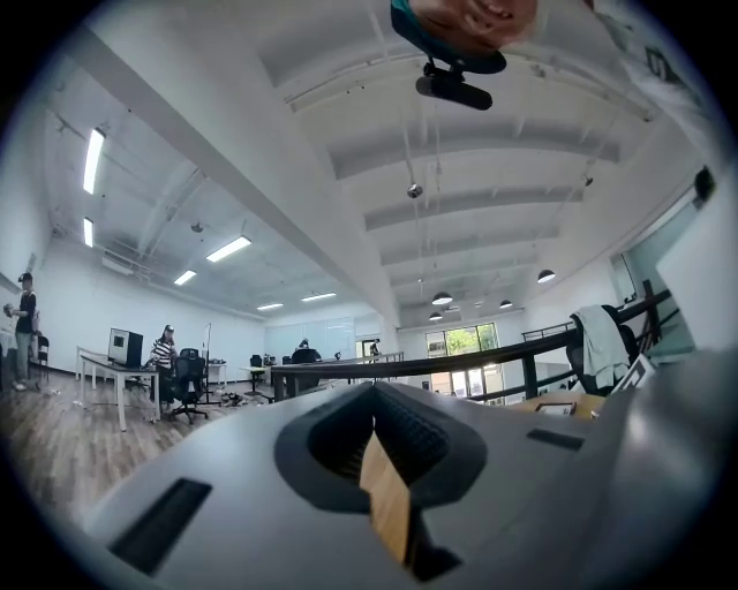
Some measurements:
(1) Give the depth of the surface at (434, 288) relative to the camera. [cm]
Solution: The depth is 639.2 centimeters.
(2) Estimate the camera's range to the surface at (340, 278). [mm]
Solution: Somewhere near 2541 millimeters.
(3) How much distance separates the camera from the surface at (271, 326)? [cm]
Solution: The camera is 652.9 centimeters from the surface at (271, 326).
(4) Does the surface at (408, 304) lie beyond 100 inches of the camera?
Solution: yes
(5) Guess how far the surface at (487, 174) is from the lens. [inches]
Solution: Approximately 94.9 inches.
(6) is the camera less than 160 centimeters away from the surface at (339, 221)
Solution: no
